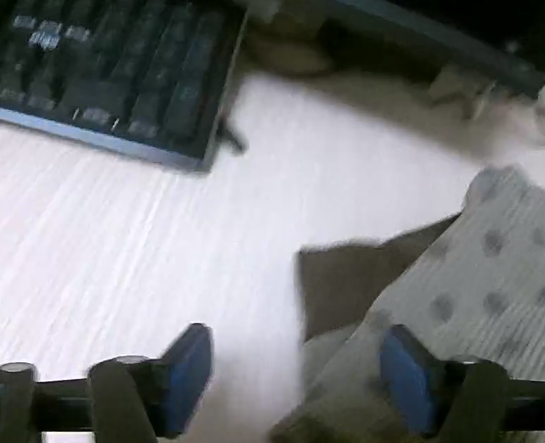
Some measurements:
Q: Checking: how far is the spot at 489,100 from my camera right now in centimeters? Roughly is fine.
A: 50
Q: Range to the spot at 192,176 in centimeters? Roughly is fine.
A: 30
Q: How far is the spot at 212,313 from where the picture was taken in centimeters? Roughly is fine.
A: 24
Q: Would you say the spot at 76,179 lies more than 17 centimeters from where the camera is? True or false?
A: true
